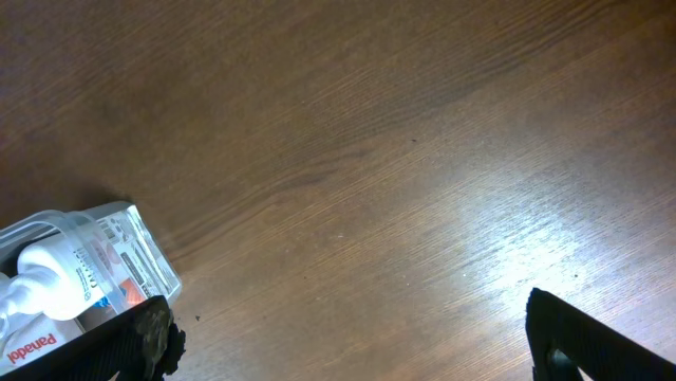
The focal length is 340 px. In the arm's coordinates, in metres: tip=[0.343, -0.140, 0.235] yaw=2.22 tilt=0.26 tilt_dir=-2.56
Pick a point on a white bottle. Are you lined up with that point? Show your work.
White bottle: at (55, 289)
Going straight down, the gripper lands at: (332, 184)
Offset right in the image ≈ -0.199 m
Offset up in the image ≈ -0.061 m
Image right, in the arm's axes = (cos(yaw), sin(yaw)) = (cos(2.22), sin(2.22)) = (-0.605, 0.797)
Image up, in the arm's axes = (-sin(yaw), cos(yaw)) = (-0.797, -0.605)
Move = offset right × image right + offset up × image up = -0.199 × (-0.605, 0.797) + (-0.061) × (-0.797, -0.605) = (0.169, -0.122) m
New position = tip + move = (0.343, -0.140) + (0.169, -0.122) = (0.512, -0.262) m
Length of the move = √(0.169² + (-0.122)²) = 0.208 m
Lined up (within 0.02 m)? 0.208 ≥ 0.02, so no
